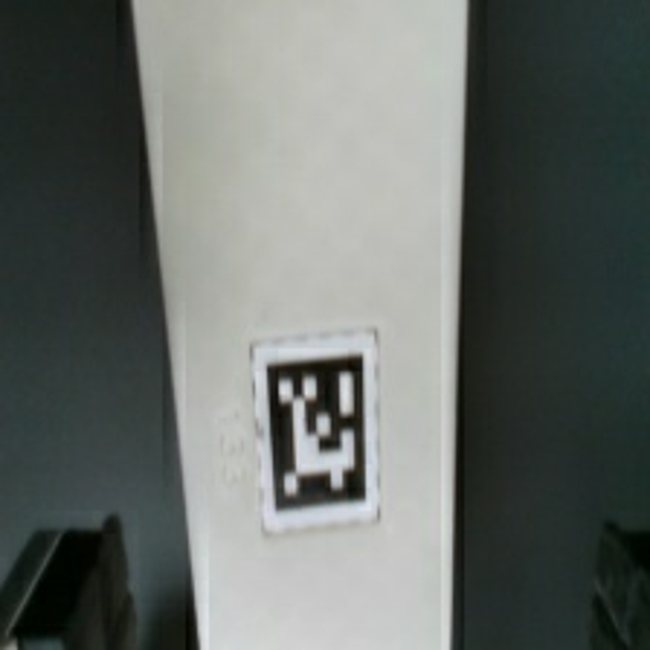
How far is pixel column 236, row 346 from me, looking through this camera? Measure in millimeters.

Approximately 92 mm.

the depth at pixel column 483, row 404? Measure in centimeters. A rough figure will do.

The camera is 13 cm from pixel column 483, row 404.

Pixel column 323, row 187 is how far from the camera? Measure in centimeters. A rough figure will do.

9 cm from the camera.

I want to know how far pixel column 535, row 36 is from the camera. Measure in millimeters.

Depth: 112 mm.

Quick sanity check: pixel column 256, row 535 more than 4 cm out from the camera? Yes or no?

Yes.

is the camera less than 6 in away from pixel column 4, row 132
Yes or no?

Yes.

